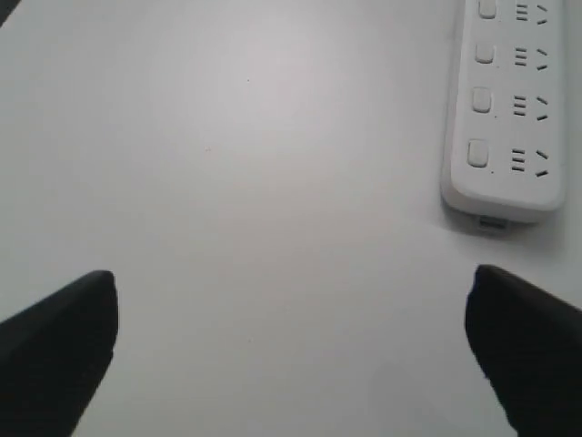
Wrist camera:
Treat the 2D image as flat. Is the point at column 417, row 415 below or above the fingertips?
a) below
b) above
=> a
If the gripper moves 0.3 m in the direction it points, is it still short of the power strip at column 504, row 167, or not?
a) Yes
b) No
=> b
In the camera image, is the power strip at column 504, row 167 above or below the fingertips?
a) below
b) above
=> b
